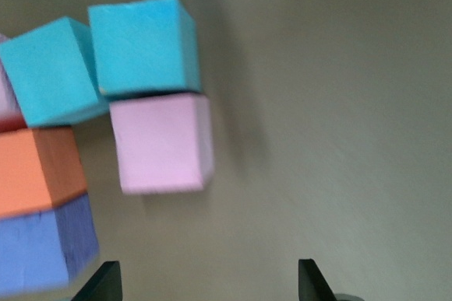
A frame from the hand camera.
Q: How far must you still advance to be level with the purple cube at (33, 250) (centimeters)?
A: around 6.5 centimeters
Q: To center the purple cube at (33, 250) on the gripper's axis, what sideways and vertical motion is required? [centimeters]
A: 14.0 centimeters left and 2.3 centimeters down
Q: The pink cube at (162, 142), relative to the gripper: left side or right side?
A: left
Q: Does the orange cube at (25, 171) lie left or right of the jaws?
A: left
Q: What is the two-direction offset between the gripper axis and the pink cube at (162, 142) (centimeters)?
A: 3.5 centimeters left and 6.2 centimeters up
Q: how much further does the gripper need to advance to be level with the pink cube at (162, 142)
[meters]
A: around 0.053 meters
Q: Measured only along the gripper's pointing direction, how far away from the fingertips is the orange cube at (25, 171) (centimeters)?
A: around 6.3 centimeters
